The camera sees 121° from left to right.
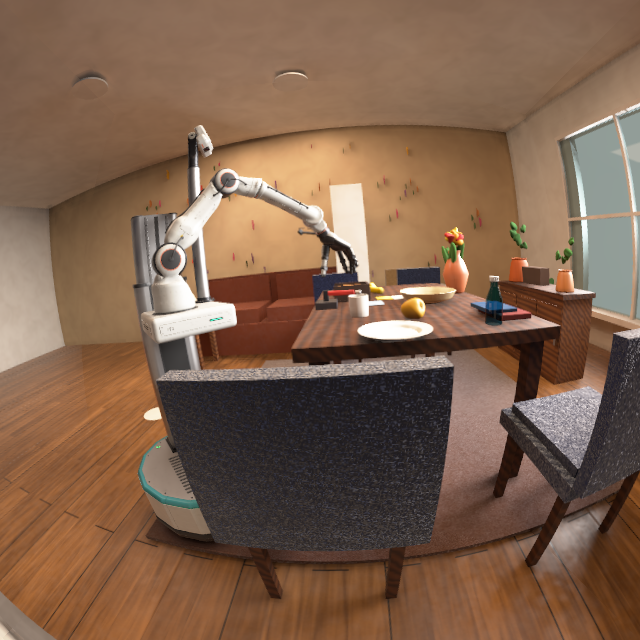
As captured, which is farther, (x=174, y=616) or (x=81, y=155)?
(x=81, y=155)

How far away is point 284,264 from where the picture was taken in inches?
169.33

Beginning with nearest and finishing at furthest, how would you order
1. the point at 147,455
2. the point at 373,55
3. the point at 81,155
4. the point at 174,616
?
the point at 174,616, the point at 147,455, the point at 373,55, the point at 81,155

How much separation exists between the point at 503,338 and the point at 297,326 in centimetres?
252.1

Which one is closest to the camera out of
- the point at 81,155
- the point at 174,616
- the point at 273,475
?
the point at 273,475

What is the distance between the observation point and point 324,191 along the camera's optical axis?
159.26 inches

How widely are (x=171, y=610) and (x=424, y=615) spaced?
0.830 metres

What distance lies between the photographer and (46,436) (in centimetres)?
160.4

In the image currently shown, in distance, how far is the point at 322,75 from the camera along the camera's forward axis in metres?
2.413

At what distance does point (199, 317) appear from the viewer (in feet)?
3.049

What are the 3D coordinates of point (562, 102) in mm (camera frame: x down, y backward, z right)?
(-2585, -2113, 2882)

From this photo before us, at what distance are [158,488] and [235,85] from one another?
3412mm

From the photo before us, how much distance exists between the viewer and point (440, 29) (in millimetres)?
1557

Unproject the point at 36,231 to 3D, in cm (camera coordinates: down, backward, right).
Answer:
(-180.0, -408.1, -576.6)

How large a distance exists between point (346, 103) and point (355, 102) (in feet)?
0.368

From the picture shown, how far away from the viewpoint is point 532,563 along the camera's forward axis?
0.625m

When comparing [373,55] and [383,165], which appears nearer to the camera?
[373,55]

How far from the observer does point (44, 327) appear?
438.7 cm

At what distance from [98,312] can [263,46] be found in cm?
518.7

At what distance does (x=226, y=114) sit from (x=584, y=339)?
439.7 cm

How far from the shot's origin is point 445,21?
1.439 m

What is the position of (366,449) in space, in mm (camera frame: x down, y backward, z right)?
(208, -455, 75)

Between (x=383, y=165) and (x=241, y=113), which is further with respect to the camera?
(x=383, y=165)
